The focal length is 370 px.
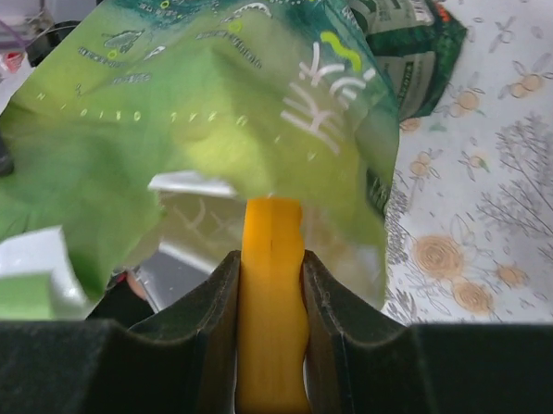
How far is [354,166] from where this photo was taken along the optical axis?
0.143 meters

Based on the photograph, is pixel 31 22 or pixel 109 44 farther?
pixel 31 22

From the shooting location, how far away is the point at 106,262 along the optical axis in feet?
0.403

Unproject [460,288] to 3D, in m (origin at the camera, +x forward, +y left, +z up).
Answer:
(0.298, -0.152, -0.067)

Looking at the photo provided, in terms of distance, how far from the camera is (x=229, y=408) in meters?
0.092

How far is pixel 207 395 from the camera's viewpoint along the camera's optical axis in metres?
0.065

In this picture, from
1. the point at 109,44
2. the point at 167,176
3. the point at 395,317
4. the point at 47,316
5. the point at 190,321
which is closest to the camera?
the point at 190,321

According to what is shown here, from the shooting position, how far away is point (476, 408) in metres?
0.030

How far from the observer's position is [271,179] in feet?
0.402

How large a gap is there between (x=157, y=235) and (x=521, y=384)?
0.129 m

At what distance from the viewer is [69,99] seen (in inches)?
7.09

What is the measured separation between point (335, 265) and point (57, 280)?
0.311 ft

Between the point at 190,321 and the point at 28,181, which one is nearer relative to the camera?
the point at 190,321

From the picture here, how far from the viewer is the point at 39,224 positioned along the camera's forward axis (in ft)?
0.418

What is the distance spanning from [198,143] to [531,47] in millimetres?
208

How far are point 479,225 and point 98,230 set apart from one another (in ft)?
0.839

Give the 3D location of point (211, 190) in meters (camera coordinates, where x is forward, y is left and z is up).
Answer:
(0.118, 0.021, 0.005)

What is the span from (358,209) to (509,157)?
16.1cm

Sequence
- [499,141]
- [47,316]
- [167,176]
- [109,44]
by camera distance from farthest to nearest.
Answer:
[499,141] → [109,44] → [167,176] → [47,316]

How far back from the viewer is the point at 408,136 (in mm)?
280

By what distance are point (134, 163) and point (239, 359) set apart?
3.48 inches

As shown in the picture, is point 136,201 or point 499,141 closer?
point 136,201

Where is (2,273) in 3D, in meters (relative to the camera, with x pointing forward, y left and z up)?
(0.110, 0.084, -0.020)
